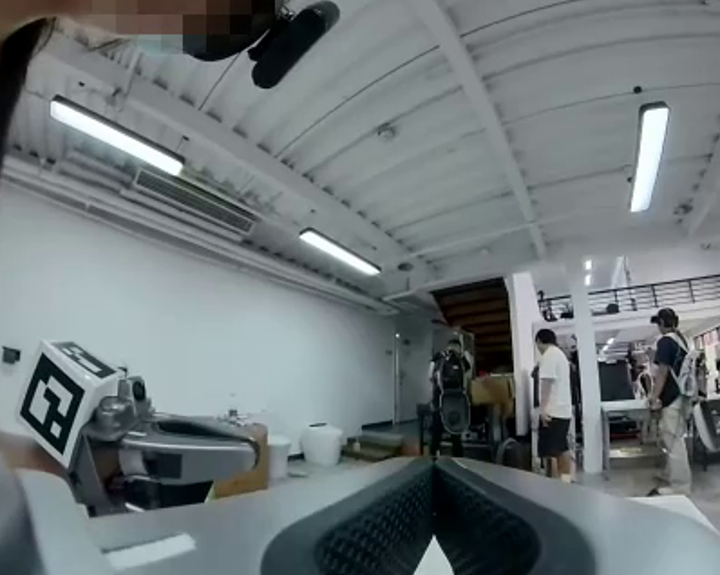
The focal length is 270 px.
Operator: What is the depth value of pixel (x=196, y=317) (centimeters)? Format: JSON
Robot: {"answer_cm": 316.7}
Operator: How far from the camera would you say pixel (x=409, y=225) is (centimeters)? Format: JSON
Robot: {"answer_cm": 305.9}
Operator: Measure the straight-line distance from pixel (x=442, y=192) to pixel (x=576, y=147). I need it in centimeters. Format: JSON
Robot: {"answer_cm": 124.2}
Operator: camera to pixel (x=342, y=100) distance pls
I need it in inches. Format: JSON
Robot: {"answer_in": 68.2}
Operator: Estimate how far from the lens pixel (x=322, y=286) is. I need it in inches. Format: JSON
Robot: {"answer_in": 157.4}
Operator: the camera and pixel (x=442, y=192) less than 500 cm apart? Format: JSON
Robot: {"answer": true}
